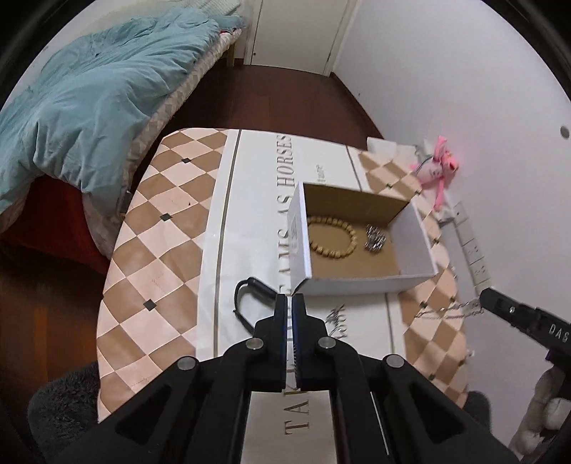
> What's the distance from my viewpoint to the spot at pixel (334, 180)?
37.0 cm
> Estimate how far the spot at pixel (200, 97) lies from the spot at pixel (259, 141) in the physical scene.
131.0 cm
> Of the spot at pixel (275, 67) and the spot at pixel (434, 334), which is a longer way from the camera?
the spot at pixel (275, 67)
